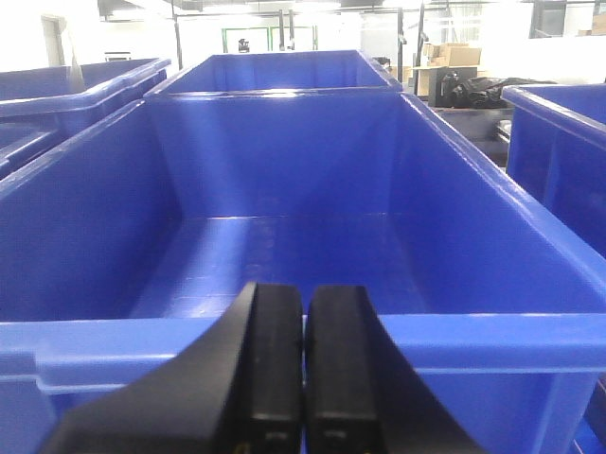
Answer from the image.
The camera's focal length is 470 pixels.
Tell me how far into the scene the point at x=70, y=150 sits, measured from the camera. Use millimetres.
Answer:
409 mm
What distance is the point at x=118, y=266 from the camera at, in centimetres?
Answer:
47.7 cm
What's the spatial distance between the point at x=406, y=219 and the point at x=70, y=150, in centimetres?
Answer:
35.3 cm
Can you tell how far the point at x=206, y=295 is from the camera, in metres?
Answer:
0.485 m
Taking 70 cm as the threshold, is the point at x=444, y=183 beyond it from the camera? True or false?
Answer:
False
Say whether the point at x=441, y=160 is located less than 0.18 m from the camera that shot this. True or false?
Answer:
False
